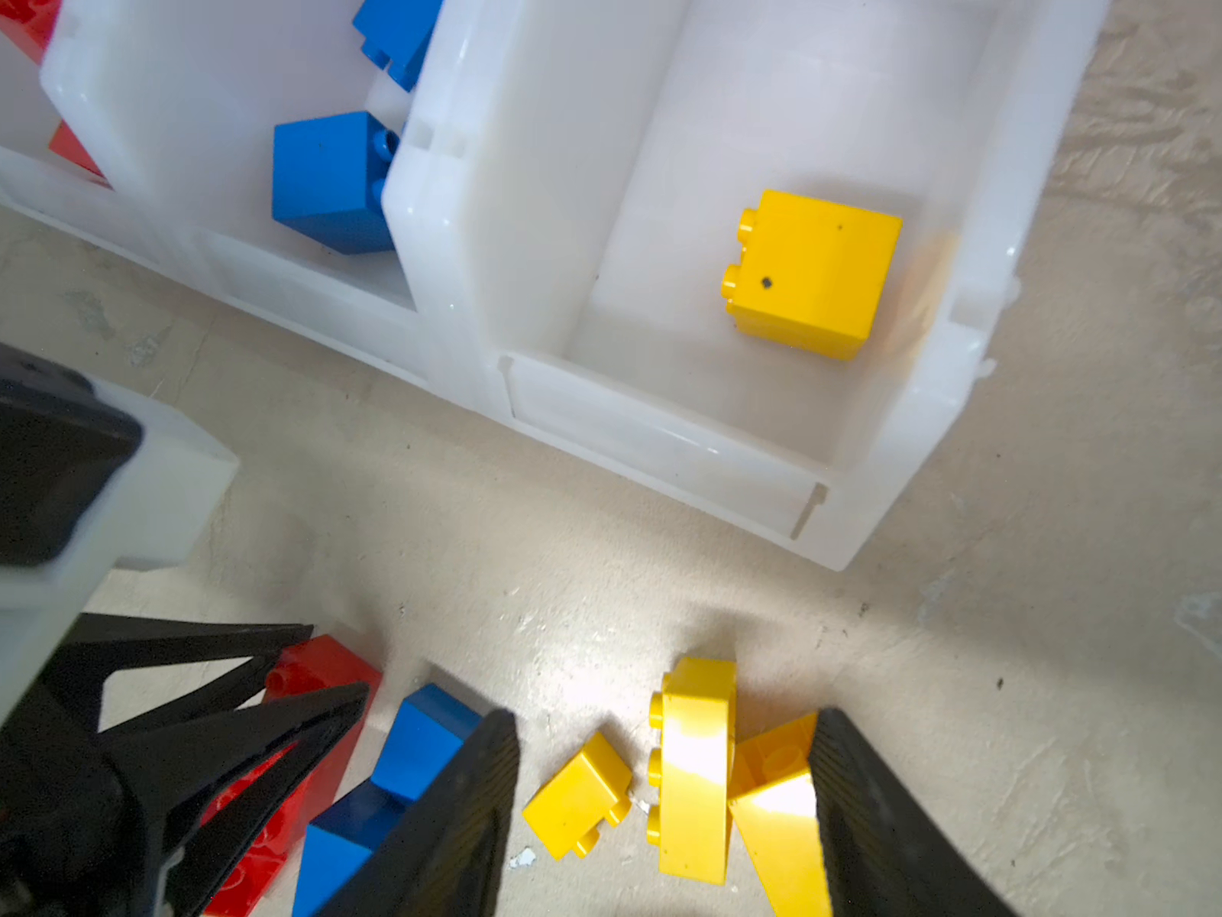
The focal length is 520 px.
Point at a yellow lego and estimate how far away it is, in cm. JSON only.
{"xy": [803, 284], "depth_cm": 14.2}
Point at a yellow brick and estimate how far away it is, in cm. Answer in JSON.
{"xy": [691, 711], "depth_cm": 14.8}
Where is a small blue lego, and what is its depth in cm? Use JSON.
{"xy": [330, 154], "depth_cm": 17.6}
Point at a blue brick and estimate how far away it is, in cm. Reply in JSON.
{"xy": [437, 720], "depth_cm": 18.4}
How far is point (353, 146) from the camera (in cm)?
17.4
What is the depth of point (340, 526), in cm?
21.3
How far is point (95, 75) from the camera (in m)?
0.141
